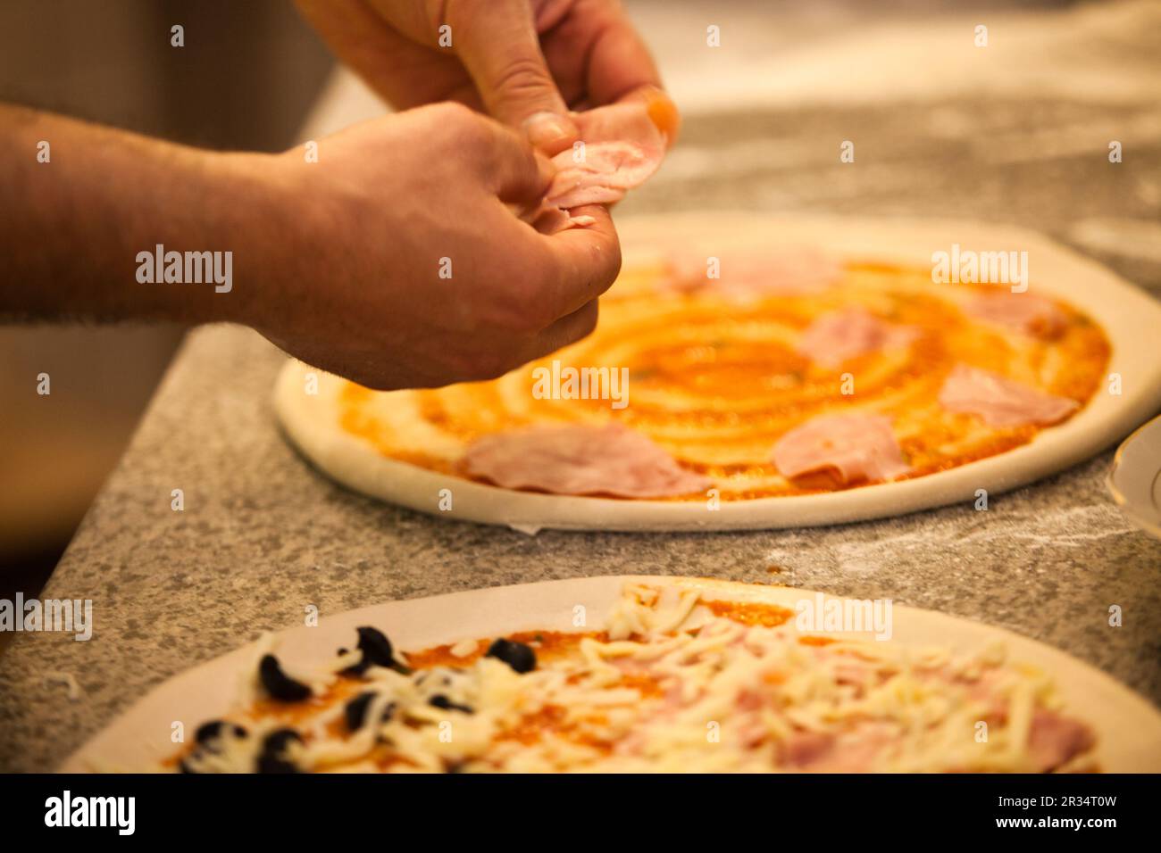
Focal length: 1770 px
Operator: Which lies at the greater depth: the raw pizza near (x=650, y=699) or the ham slice near (x=580, y=463)?
Robot: ham slice
